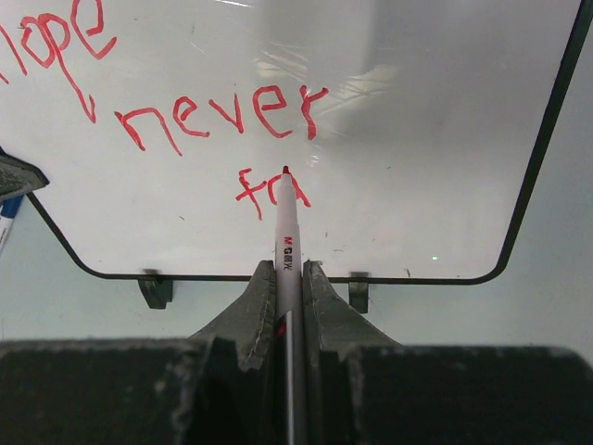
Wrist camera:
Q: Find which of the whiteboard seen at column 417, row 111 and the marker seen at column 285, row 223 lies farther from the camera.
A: The whiteboard
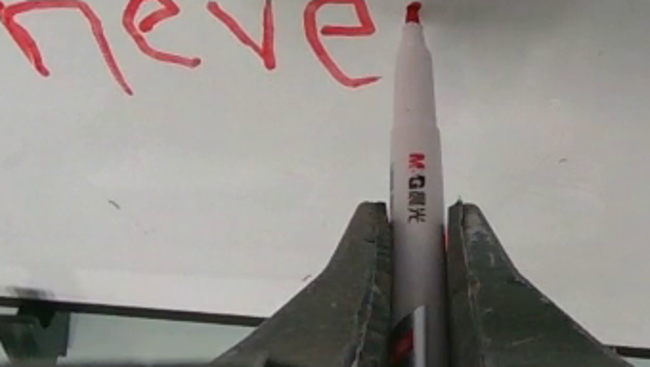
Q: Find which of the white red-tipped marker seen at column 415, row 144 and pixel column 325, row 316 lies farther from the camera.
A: The white red-tipped marker seen at column 415, row 144
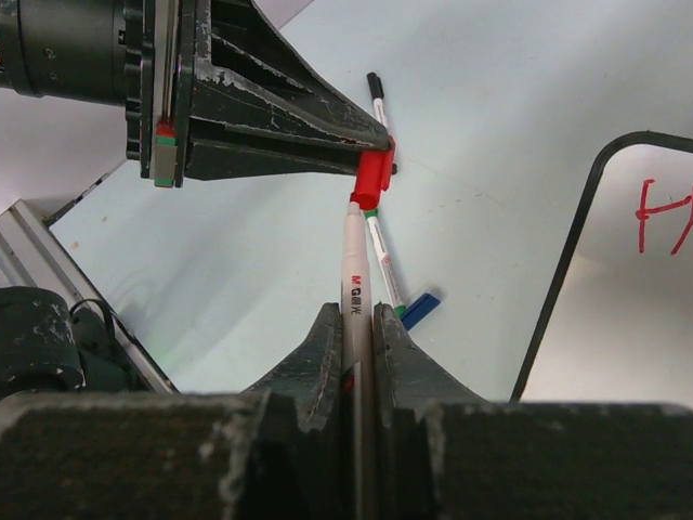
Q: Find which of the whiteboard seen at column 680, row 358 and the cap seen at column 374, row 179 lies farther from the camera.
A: The whiteboard
